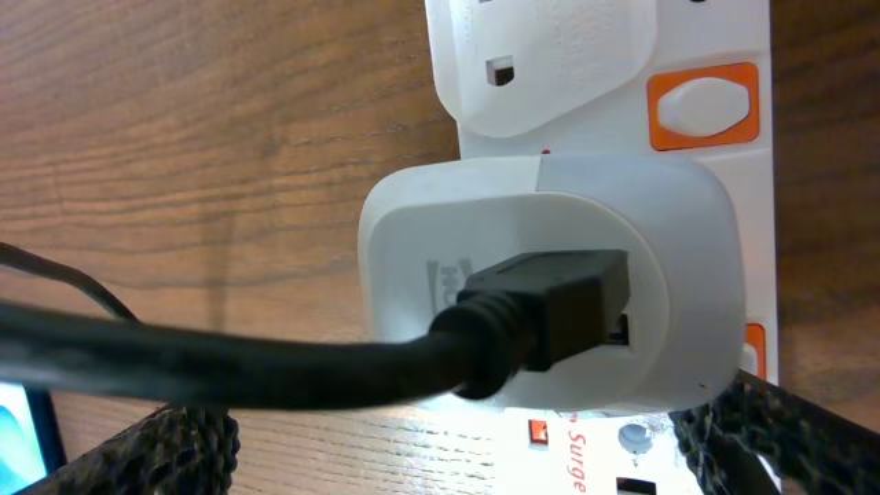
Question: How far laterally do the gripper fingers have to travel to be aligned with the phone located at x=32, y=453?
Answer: left 9.4 inches

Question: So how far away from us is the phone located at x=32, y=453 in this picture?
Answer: 10.3 inches

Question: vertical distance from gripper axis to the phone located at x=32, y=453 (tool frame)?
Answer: down 5.8 inches

